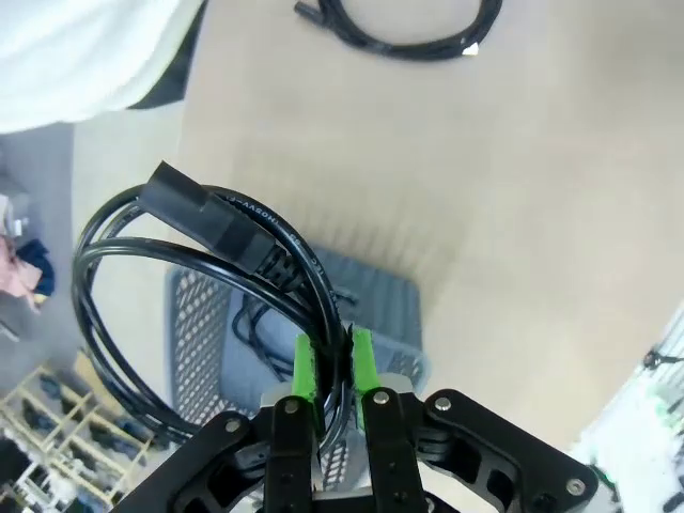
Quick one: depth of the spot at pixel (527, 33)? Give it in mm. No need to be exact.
266

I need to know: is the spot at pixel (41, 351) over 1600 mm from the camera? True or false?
True.

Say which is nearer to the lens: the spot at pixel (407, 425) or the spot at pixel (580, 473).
spot at pixel (580, 473)

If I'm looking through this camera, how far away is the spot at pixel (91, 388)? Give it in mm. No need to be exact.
2209

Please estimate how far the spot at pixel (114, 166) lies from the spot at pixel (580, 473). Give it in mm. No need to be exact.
1778

